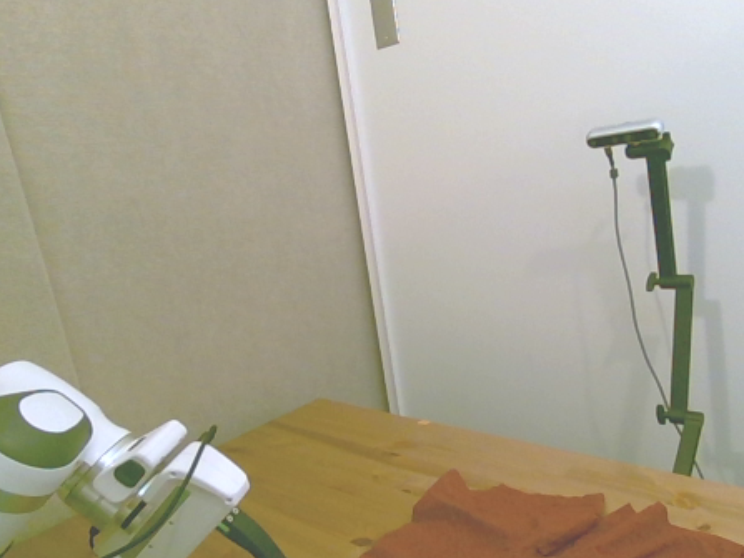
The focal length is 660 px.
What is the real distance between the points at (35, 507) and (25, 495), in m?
0.024
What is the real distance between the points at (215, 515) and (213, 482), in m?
0.039
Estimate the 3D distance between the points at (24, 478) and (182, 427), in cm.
14.6
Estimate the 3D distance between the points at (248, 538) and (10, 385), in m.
0.259
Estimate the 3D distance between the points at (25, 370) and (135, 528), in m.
0.187
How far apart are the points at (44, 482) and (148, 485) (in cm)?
9.4
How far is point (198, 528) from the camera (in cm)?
63.3
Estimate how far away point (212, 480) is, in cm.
60.6
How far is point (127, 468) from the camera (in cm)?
60.3
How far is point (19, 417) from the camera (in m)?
0.531
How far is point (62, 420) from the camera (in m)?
0.563
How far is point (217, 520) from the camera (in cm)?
63.4
